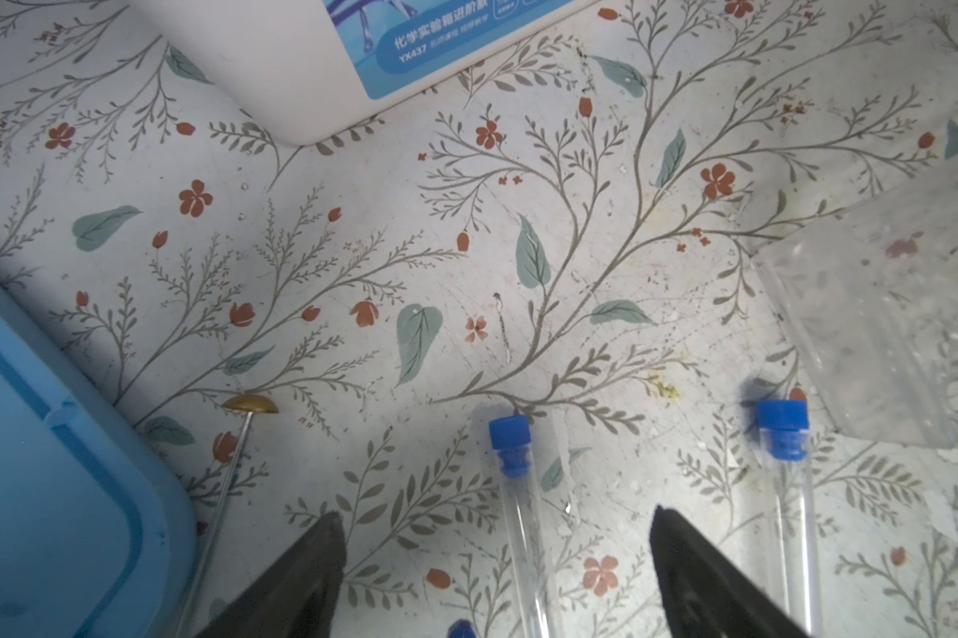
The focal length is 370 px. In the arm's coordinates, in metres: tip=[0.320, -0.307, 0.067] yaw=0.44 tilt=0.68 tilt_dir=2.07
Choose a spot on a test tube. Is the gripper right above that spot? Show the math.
Test tube: pixel (784, 426)
Where the gripper would land: (501, 490)
Gap right in the picture ≈ 0.105 m
Gap up in the picture ≈ 0.023 m
Picture right, in the arm's axes = (cos(yaw), sin(yaw)) = (cos(0.44), sin(0.44)) = (0.905, 0.426)
Picture up, in the arm's axes = (-sin(yaw), cos(yaw)) = (-0.426, 0.905)
Move = gap right × picture right + gap up × picture up = 0.105 × (0.905, 0.426) + 0.023 × (-0.426, 0.905) = (0.085, 0.066) m
Target = tip + move = (0.320, -0.307) + (0.085, 0.066) = (0.405, -0.241) m
Distance to move = √(0.085² + 0.066²) = 0.108 m
Lined up (within 0.02 m)? 0.108 ≥ 0.02, so no
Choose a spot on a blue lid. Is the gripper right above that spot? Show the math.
Blue lid: pixel (510, 430)
Where the gripper would land: (501, 490)
Gap right in the picture ≈ 0.004 m
Gap up in the picture ≈ 0.022 m
Picture right, in the arm's axes = (cos(yaw), sin(yaw)) = (cos(0.44), sin(0.44)) = (0.905, 0.426)
Picture up, in the arm's axes = (-sin(yaw), cos(yaw)) = (-0.426, 0.905)
Move = gap right × picture right + gap up × picture up = 0.004 × (0.905, 0.426) + 0.022 × (-0.426, 0.905) = (-0.006, 0.022) m
Target = tip + move = (0.320, -0.307) + (-0.006, 0.022) = (0.314, -0.285) m
Distance to move = √((-0.006)² + 0.022²) = 0.023 m
Lined up (within 0.02 m)? 0.023 ≥ 0.02, so no
